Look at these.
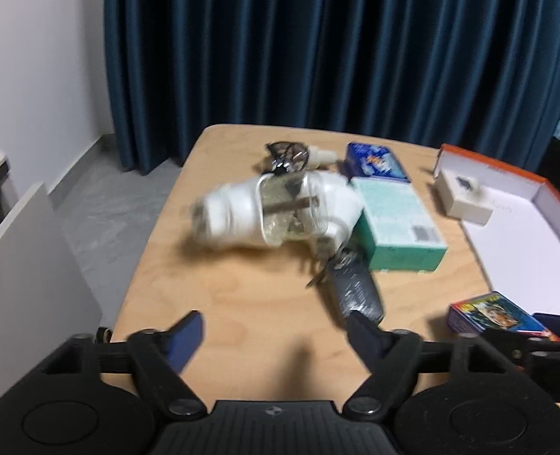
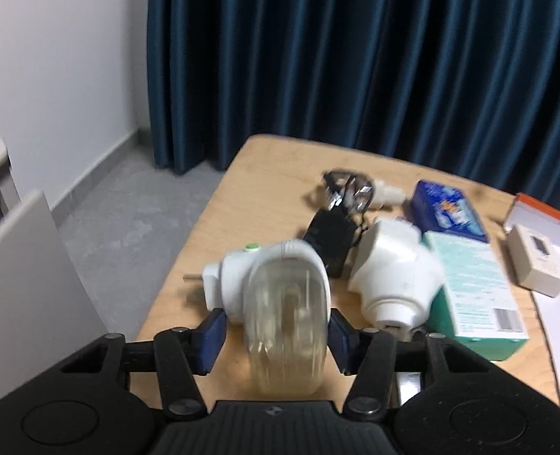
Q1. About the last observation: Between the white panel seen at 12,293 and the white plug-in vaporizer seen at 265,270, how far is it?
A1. 211 millimetres

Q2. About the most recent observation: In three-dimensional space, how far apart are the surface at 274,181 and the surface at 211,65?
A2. 681 millimetres

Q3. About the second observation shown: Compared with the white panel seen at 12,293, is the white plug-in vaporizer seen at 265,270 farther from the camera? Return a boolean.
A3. false

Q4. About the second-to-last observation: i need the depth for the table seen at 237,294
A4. 196 millimetres

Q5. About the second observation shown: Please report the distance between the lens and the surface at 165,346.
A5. 85 millimetres

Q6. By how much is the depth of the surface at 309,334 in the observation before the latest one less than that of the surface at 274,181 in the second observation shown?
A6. 100 millimetres

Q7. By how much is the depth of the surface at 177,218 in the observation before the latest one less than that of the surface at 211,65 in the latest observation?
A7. 523 millimetres

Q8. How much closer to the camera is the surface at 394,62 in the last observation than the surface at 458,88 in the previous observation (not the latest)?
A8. 184 millimetres

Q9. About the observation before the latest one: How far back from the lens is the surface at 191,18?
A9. 668 millimetres

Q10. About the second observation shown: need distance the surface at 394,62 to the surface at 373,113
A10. 171 millimetres

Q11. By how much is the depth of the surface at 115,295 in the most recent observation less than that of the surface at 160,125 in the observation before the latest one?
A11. 347 millimetres

